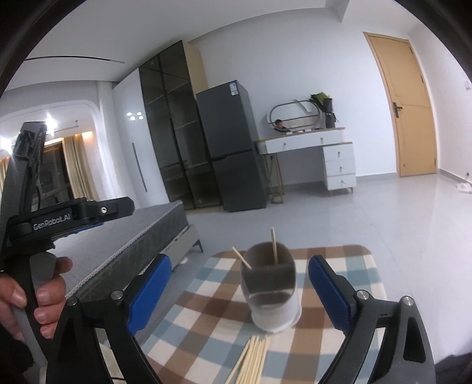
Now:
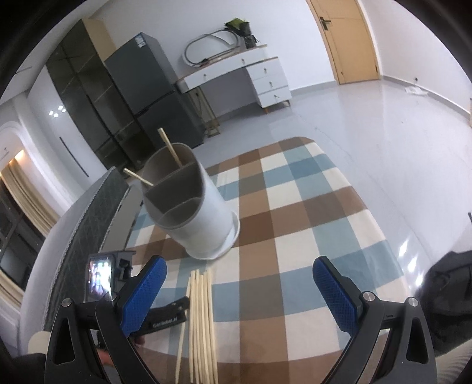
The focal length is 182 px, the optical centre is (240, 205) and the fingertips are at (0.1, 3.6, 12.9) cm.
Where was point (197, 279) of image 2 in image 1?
[256, 343]
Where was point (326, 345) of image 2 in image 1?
out of view
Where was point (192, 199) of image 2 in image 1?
[281, 292]
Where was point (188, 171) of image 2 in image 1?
[284, 269]
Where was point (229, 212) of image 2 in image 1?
[298, 304]
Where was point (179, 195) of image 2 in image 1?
[270, 284]
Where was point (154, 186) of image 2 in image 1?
[253, 271]
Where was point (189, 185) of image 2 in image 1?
[280, 280]
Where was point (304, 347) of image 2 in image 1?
out of view
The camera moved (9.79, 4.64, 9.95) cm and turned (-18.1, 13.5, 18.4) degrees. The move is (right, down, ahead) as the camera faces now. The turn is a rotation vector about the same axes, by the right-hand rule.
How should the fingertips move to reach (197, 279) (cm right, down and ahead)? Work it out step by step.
Same point in image 1: (256, 343)
Lens distortion: too large to triangulate
Estimated depth ~ 28.4 cm
Right of the camera ~ -7.3 cm
Down from the camera ~ 12.5 cm
From the fingertips = (right, down, depth) - fingertips = (-7.3, 12.5, 28.4) - (0.1, 3.6, 12.9) = (-7.4, 8.9, 15.5) cm
Between the fingers? no
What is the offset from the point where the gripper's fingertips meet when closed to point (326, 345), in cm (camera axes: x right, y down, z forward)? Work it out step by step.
Same point in image 1: out of view, so can't triangulate
Estimated depth ~ 14.8 cm
Right of the camera ~ 10.0 cm
Down from the camera ~ 16.5 cm
From the fingertips = (right, down, depth) - fingertips = (10.0, 16.5, 14.8) - (0.1, 3.6, 12.9) = (9.9, 12.9, 1.9) cm
Between the fingers? no
